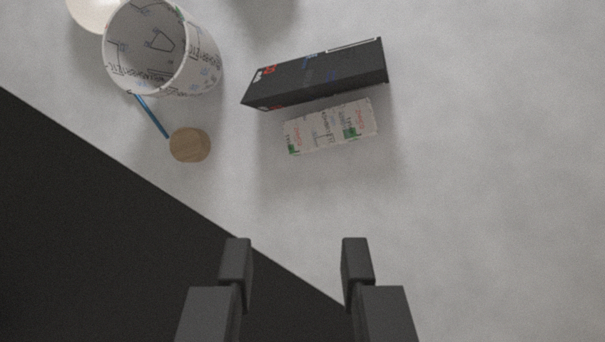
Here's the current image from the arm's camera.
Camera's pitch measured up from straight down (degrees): 15
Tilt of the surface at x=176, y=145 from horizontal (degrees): 0
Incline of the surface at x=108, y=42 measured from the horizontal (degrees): 88
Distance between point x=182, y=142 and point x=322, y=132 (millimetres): 164
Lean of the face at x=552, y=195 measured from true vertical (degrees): 90
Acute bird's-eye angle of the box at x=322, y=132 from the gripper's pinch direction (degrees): 14
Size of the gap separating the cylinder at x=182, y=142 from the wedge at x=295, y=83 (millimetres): 76
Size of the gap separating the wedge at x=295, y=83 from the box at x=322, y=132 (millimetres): 14
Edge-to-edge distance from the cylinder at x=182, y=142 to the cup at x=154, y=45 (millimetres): 31
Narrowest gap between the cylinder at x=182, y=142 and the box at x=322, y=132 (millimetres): 99
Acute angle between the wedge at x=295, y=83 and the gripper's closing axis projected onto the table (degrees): 11
